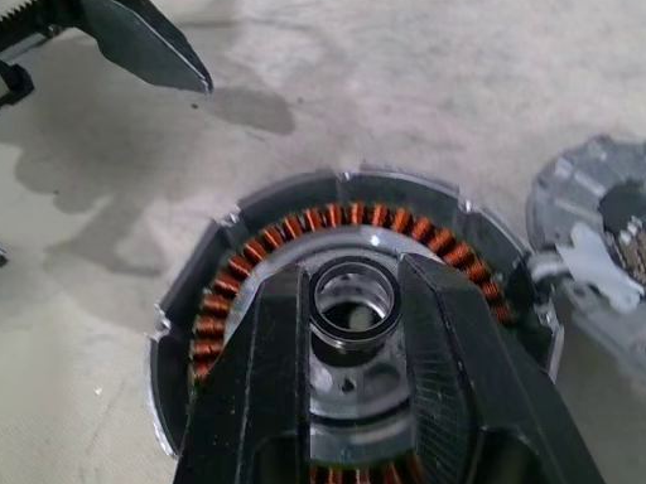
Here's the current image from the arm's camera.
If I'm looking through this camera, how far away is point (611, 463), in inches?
Approx. 4.6 inches
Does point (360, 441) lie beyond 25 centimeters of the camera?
No
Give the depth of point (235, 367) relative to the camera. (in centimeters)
Approx. 6.9 centimeters
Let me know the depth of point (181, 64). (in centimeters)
Approx. 14.9 centimeters
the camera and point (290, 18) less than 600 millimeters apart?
Yes
